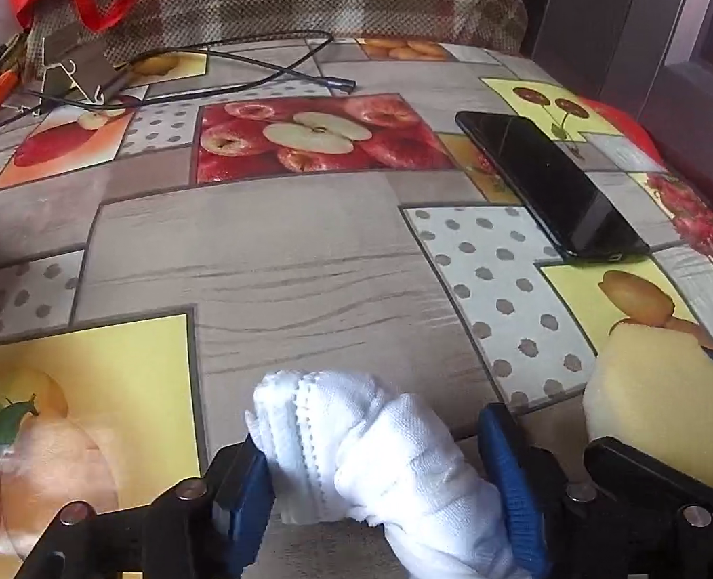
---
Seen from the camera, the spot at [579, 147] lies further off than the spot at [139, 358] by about 167 mm.
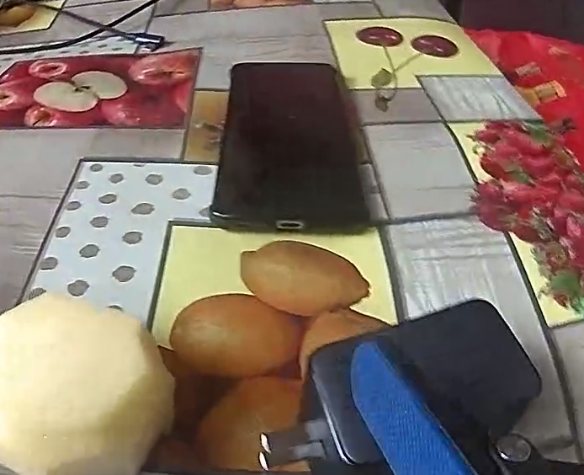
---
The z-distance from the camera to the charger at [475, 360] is 142 mm.
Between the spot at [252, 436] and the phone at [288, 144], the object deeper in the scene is the phone at [288, 144].
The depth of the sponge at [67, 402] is 129 mm.
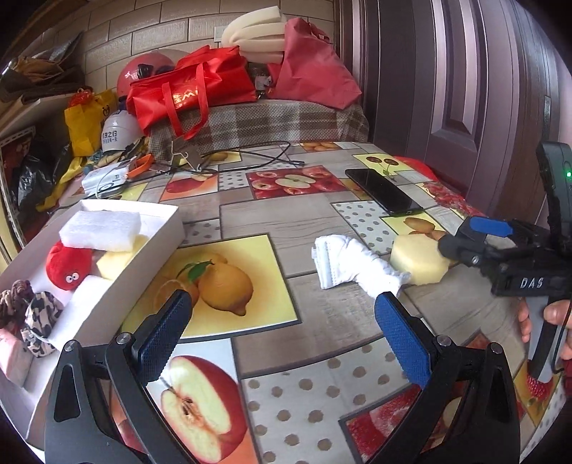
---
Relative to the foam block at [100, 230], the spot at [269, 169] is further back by 271 mm.
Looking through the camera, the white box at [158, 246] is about 193 mm away.
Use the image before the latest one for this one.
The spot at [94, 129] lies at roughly 291 mm from the camera.
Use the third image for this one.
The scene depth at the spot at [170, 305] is 89 mm.
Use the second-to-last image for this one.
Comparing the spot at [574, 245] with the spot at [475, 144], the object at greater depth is the spot at [475, 144].
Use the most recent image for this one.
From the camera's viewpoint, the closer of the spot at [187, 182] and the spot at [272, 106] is the spot at [187, 182].
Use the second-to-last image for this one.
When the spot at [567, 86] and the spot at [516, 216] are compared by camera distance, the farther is the spot at [567, 86].
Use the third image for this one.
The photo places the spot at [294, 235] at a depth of 254 mm.
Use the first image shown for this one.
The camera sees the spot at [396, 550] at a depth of 81 mm.
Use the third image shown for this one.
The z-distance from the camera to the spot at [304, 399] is 112 mm.
